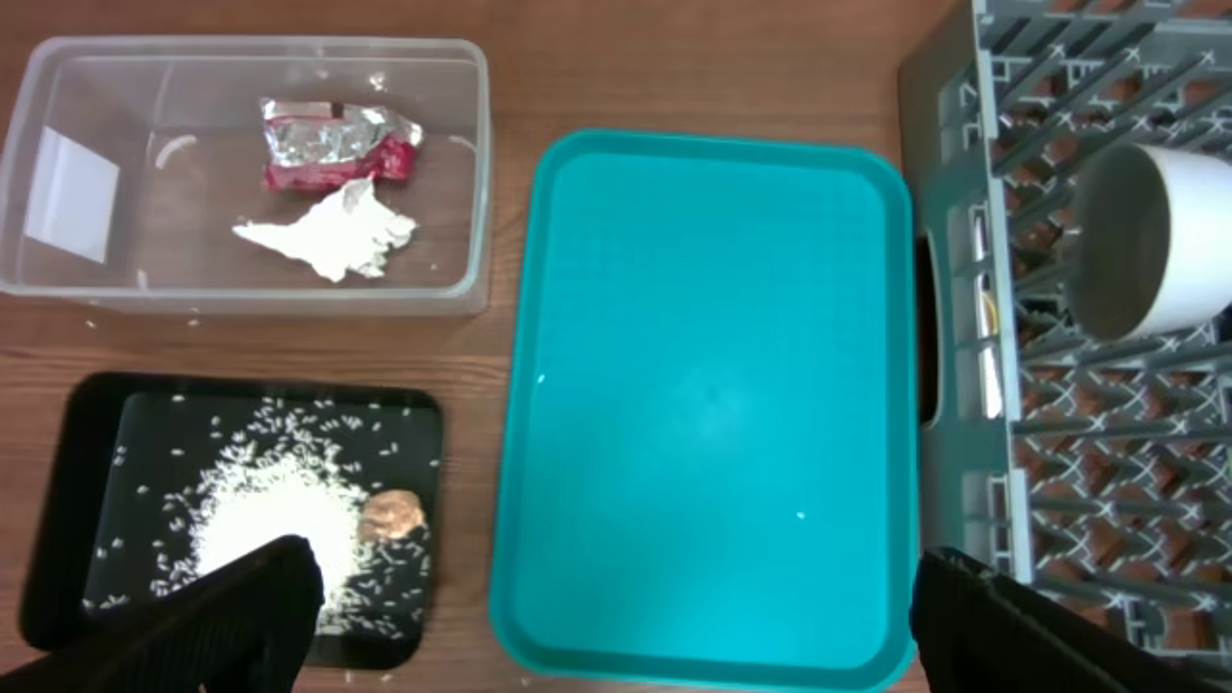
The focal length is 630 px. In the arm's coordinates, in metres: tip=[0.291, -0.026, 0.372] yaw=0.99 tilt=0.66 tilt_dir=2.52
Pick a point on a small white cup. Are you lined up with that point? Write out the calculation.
Small white cup: pixel (1148, 285)
Where the gripper would land if it went straight down: (600, 496)
Error right in the image ≈ 0.293 m
Error up in the image ≈ 0.116 m
Image right, in the arm's axes = (cos(yaw), sin(yaw)) = (cos(0.99), sin(0.99)) = (0.549, 0.836)
Image up, in the arm's axes = (-sin(yaw), cos(yaw)) = (-0.836, 0.549)
Move = error right · image right + error up · image up = 0.293 · (0.549, 0.836) + 0.116 · (-0.836, 0.549) = (0.064, 0.309) m
Goal = tip + move = (0.291, -0.026) + (0.064, 0.309) = (0.355, 0.283) m
Length of the move = √(0.064² + 0.309²) = 0.316 m
Lined up (within 0.02 m)? 0.316 ≥ 0.02, so no
